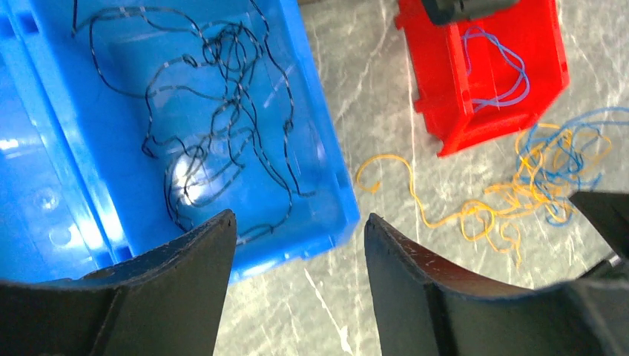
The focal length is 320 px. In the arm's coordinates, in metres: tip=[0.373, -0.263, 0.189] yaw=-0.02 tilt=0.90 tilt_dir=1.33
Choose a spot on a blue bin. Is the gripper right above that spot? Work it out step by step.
Blue bin: at (326, 178)
Going straight down, the gripper lands at: (261, 193)
Offset right in the picture ≈ 0.037 m
Offset up in the picture ≈ 0.017 m
Picture right, in the arm's axes = (cos(yaw), sin(yaw)) = (cos(-0.02), sin(-0.02)) = (1.000, -0.020)
Picture up, in the arm's axes = (-sin(yaw), cos(yaw)) = (0.020, 1.000)
Move = offset right · picture right + offset up · picture up = 0.037 · (1.000, -0.020) + 0.017 · (0.020, 1.000) = (0.037, 0.016) m
Goal = tip + move = (0.373, -0.263) + (0.037, 0.016) = (0.410, -0.247) m
Length of the move = √(0.037² + 0.016²) = 0.040 m
Lined up (within 0.02 m)? 0.040 ≥ 0.02, so no
